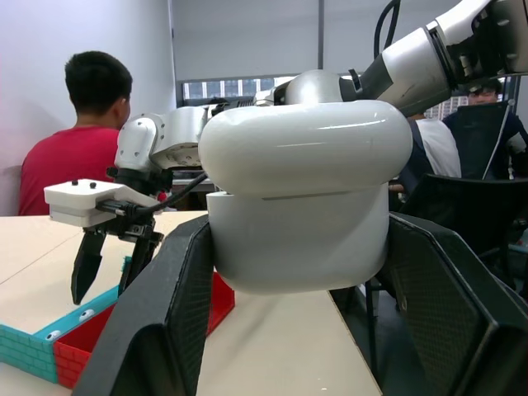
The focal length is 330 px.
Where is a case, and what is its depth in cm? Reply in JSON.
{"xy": [304, 193], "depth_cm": 8.1}
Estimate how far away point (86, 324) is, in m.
0.24
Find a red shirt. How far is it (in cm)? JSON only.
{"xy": [79, 140], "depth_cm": 90.3}
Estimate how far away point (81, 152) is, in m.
0.89
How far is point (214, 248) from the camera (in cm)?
9.3
